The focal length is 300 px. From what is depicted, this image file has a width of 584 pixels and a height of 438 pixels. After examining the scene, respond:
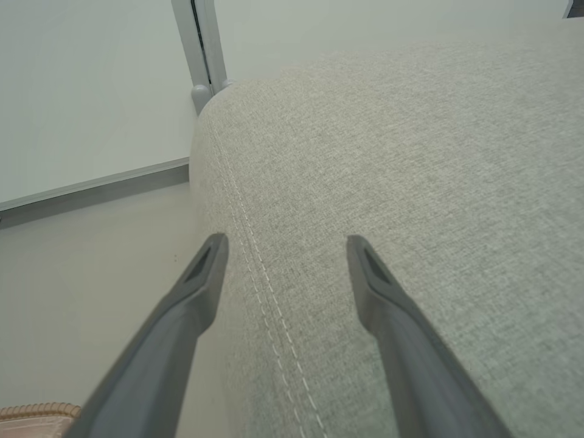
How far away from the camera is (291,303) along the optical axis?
0.435ft

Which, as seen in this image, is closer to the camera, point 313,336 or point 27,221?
point 313,336

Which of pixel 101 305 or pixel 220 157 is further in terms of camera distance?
pixel 101 305

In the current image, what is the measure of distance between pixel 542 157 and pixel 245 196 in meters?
0.16

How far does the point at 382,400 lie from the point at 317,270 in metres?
0.06

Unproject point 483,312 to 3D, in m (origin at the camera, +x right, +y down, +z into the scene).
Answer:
(0.066, 0.032, 0.105)

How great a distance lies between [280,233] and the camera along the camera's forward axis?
0.16m

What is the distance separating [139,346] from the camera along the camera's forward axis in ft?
0.21

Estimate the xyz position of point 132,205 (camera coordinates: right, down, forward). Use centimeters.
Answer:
(-39.4, -3.2, 71.2)

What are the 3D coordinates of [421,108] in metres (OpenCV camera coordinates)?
(0.085, -0.073, 0.201)

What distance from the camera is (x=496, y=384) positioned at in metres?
0.09

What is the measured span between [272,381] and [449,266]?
3.34 inches

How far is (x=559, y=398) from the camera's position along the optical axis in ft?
0.28

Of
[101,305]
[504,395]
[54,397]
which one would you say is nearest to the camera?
[504,395]

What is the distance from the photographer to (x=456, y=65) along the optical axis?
0.804 feet

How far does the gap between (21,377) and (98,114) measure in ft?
1.64

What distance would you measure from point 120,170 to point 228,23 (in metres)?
0.41

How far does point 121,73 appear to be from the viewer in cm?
56.6

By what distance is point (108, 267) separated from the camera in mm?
577

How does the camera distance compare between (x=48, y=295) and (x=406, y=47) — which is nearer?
(x=406, y=47)

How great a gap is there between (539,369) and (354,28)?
0.75 metres

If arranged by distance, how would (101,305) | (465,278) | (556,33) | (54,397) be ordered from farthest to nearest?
(101,305)
(54,397)
(556,33)
(465,278)

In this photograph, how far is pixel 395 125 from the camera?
0.628ft
